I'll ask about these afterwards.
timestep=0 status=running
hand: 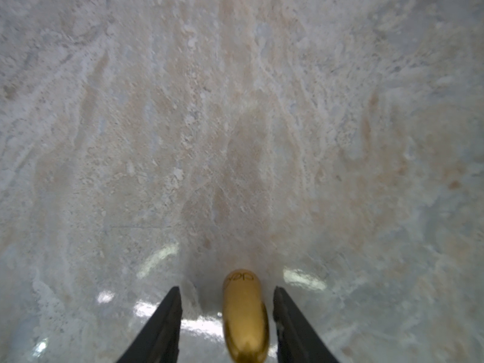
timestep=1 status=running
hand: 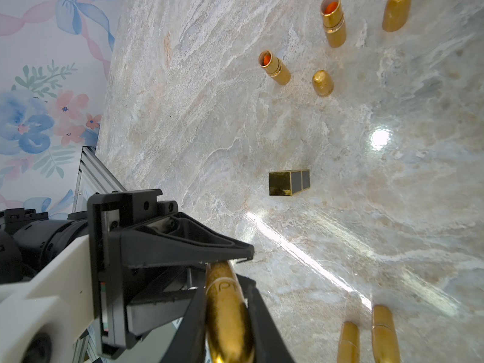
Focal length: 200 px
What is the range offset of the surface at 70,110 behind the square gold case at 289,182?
12.4 in
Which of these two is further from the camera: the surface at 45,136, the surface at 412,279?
the surface at 45,136
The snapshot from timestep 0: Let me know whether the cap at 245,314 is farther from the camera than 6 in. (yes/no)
no
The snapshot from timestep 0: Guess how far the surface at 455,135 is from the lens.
4.2 in
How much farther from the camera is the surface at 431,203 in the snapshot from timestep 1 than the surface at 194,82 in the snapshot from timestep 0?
4.2 in
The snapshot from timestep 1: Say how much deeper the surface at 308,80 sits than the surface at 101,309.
5.2 in
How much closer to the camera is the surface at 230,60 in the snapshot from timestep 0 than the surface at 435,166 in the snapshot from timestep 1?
4.1 in
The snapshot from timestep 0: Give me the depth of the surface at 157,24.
3.8 in
